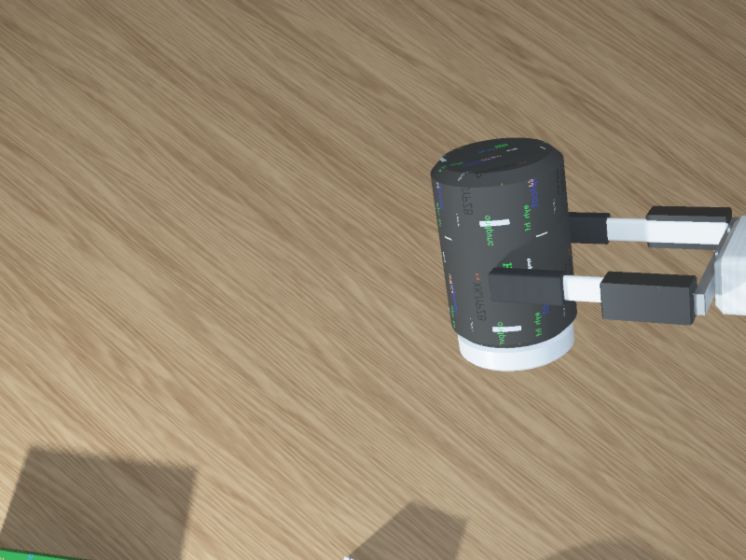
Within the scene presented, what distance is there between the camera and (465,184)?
0.57 meters

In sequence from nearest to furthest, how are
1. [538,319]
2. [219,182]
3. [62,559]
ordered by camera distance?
[538,319], [62,559], [219,182]

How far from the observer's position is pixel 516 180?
56.6cm

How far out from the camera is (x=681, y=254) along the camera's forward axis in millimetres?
923

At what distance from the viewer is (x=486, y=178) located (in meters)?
0.57

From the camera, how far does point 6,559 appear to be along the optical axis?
79.4 centimetres

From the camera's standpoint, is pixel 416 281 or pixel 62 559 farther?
pixel 416 281

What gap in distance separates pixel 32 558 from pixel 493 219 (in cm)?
46.1

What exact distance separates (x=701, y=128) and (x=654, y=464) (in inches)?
12.15

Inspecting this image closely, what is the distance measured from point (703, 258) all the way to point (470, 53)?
28.2 centimetres

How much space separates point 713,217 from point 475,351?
156mm

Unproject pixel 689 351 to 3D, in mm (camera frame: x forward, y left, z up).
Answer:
(899, -271, -61)

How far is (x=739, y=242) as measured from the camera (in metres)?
0.54

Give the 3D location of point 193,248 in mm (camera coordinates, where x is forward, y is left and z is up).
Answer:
(930, 159, 28)

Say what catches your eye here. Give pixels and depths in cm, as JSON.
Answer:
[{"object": "jar", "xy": [504, 229], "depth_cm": 57.5}]

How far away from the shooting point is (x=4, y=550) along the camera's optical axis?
79.6 cm

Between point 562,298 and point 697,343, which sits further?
point 697,343

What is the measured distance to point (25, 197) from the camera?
0.94m
